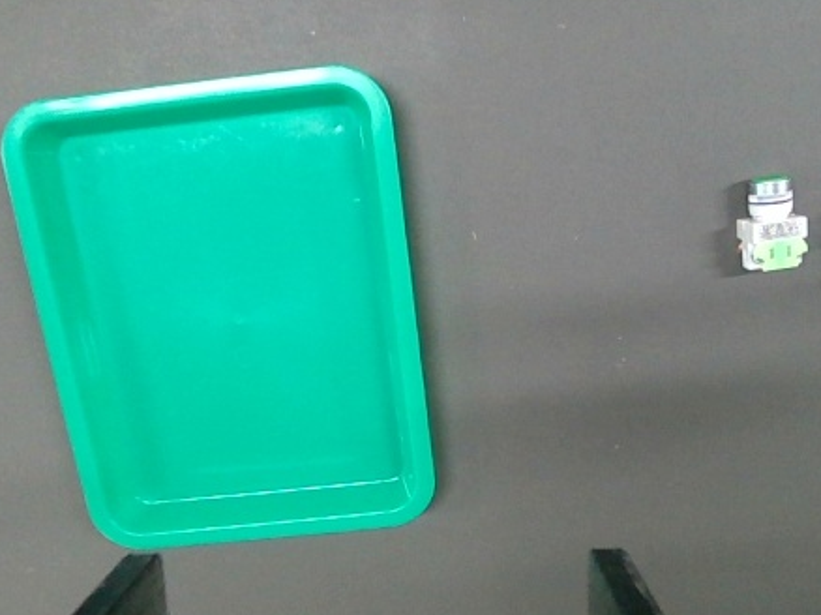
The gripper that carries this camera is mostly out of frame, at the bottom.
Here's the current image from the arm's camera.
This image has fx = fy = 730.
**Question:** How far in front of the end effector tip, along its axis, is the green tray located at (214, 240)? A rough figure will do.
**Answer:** About 0.37 m

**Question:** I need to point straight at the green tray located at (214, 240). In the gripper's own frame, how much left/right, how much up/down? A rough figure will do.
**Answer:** Left 0.14 m, then up 0.09 m

